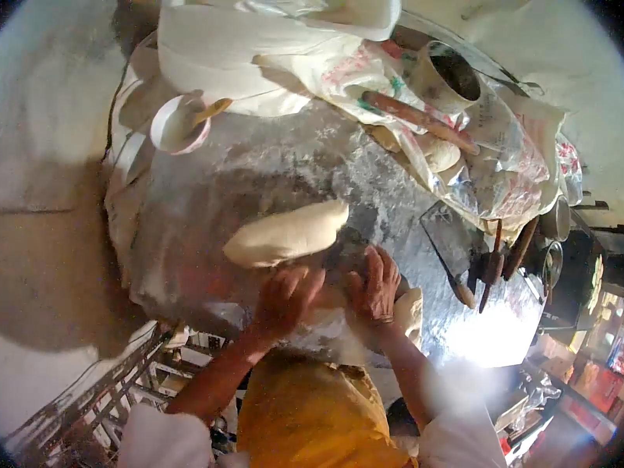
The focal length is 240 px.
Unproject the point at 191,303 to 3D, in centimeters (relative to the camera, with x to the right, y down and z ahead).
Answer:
(-28.7, 16.6, 50.4)

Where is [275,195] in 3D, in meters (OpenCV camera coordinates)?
(-0.074, -0.079, 0.481)

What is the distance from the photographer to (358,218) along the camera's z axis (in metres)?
0.491

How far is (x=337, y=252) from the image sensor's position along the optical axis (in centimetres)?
48.2

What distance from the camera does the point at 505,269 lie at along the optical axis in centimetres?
52.3

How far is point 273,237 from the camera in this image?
1.316 ft

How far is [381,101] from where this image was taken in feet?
1.293

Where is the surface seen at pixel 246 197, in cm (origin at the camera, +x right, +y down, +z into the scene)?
(-13.3, -7.6, 47.5)

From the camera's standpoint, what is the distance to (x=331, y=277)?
47.8cm

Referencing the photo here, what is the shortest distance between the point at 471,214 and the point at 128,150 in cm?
88.4

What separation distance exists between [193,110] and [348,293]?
1.608ft

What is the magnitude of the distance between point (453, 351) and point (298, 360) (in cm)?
42.3

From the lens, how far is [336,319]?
49.0cm

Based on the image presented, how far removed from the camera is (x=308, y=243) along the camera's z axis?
0.416 m

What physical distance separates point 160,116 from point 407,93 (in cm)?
50.7

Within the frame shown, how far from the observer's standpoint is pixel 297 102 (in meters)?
0.449

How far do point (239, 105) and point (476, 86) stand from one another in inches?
20.01

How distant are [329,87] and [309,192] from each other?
21.6 cm
